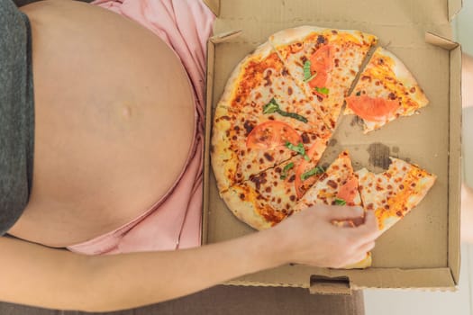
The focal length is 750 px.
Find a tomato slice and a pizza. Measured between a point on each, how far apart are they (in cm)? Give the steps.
Tomato slice: pixel (307, 166), depth ≈ 106.7 cm
Pizza: pixel (304, 125), depth ≈ 108.5 cm
Gap in the image plane ≈ 5.8 cm
Depth gap = 108.5 - 106.7 = 1.8 cm
Total distance = √(gap in the image plane² + depth gap²) = √(5.8² + 1.8²) = 6.1 cm
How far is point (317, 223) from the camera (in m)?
0.89
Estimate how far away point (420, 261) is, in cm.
104.1
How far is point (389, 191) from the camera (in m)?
1.07
